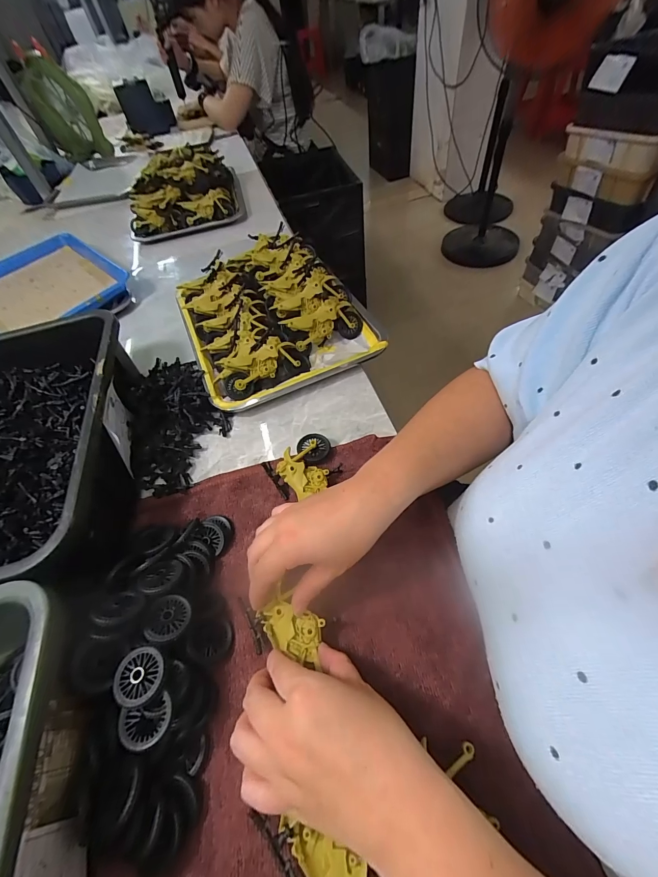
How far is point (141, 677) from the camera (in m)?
0.254
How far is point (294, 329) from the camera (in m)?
0.528
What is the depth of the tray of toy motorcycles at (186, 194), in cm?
84.0
